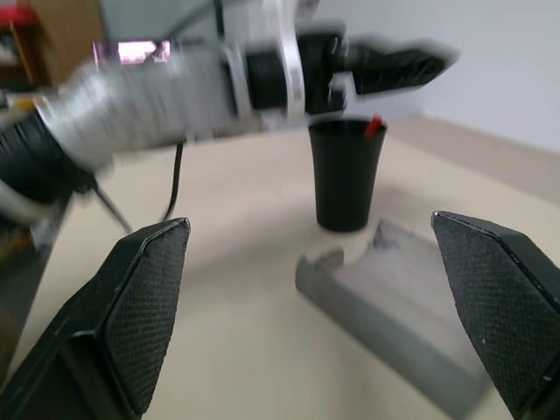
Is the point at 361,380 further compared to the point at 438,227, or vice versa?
the point at 361,380

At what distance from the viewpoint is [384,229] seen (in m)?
0.340

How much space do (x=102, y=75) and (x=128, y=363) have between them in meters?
0.193

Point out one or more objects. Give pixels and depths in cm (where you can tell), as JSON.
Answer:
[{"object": "red-capped marker", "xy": [374, 127], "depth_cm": 35.5}, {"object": "tall black tapered cup", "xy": [346, 173]}]

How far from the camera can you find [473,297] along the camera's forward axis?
0.080 m

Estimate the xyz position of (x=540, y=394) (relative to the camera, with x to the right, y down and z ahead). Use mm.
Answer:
(47, 33, 61)

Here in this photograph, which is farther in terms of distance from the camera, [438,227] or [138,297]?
[438,227]

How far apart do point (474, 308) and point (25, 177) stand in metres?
0.242

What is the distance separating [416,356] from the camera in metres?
0.221

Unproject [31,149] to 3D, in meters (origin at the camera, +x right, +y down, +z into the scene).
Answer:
(-0.149, -0.036, 0.207)

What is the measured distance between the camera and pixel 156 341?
73 millimetres

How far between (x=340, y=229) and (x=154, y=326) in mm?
325

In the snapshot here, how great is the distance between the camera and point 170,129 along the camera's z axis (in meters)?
0.222

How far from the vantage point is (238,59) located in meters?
0.216

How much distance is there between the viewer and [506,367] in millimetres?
69

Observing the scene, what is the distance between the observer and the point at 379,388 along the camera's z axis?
0.219 metres

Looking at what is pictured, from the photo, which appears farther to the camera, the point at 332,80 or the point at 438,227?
the point at 332,80

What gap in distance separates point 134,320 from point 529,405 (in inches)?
2.95
